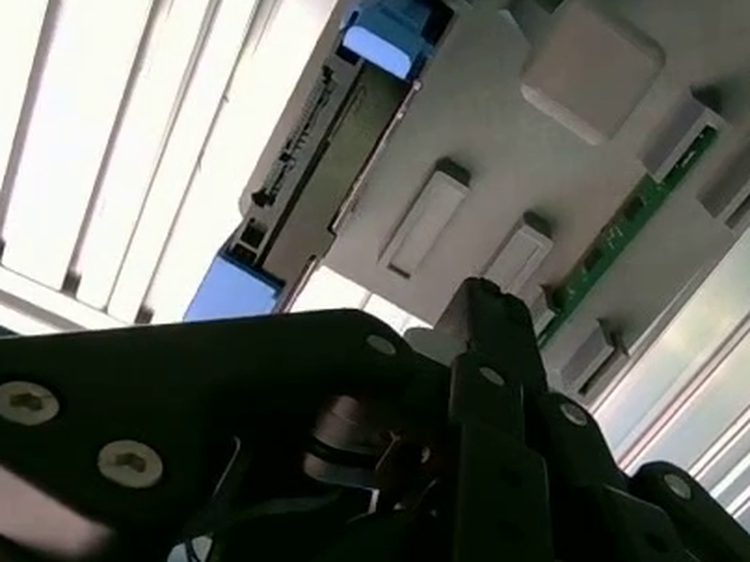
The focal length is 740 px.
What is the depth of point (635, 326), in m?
0.378
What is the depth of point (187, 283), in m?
0.383
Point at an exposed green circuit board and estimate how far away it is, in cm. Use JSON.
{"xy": [652, 192], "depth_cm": 32.4}
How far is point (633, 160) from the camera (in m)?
0.332
